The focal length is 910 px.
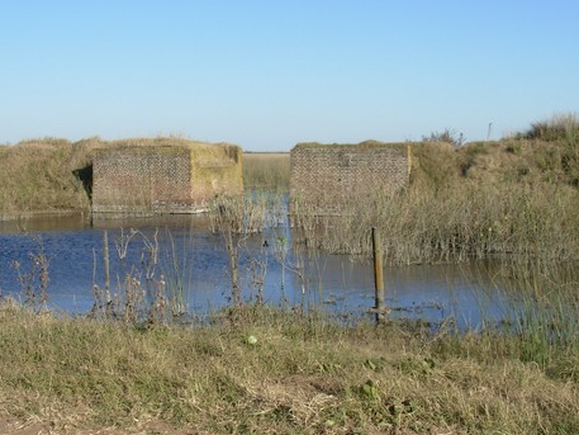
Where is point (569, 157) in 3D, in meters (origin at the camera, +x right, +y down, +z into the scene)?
(7.73, -1.64, 25.20)

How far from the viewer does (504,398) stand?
5572 mm

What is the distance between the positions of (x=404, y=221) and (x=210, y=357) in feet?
34.8

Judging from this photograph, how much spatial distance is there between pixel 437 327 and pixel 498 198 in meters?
7.80

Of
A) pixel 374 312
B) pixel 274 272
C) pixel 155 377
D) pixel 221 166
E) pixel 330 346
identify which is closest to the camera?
pixel 155 377

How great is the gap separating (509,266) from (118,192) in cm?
1979

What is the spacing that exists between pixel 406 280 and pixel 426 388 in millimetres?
9040

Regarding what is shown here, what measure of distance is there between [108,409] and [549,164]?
21.6 metres

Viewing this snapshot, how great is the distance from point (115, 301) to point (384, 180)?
57.2 ft

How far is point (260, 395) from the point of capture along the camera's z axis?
18.5 ft

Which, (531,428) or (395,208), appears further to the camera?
(395,208)

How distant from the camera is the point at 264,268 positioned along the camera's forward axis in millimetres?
9701

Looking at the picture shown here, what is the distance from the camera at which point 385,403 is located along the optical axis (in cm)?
546

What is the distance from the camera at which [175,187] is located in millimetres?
30918

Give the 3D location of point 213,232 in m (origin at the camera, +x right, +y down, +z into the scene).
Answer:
(-1.93, 0.39, 23.06)

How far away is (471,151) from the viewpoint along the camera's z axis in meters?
27.5

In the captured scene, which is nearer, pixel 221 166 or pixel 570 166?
pixel 570 166

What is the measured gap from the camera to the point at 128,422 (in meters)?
5.36

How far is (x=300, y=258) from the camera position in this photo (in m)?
17.5

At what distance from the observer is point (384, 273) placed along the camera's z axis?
1536 centimetres

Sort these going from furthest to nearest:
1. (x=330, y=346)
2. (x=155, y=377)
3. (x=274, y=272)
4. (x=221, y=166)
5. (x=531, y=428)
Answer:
(x=221, y=166)
(x=274, y=272)
(x=330, y=346)
(x=155, y=377)
(x=531, y=428)

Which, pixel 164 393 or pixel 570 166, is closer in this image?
pixel 164 393

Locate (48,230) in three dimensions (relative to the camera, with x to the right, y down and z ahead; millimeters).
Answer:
(-6825, 359, 25752)
